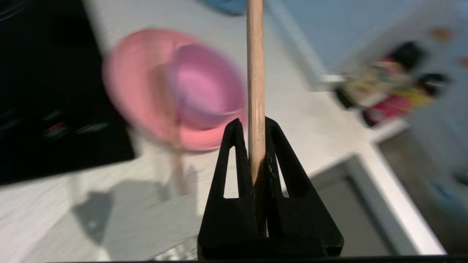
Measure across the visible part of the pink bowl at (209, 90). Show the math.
Actual span ≈ 12.0 cm
Edges: (193, 44), (221, 123)
Span in pixels = √((221 - 193)² + (123 - 44)²) = 84 px
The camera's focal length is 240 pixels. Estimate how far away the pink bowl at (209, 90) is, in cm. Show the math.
Distance = focal length × actual span / span in pixels = 240 × 12.0 / 84 = 34.3 cm
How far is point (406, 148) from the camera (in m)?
0.821
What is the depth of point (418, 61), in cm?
51.1
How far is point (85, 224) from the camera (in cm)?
21.8
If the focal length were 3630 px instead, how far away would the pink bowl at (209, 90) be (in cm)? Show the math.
Distance = focal length × actual span / span in pixels = 3630 × 12.0 / 84 = 518.6 cm
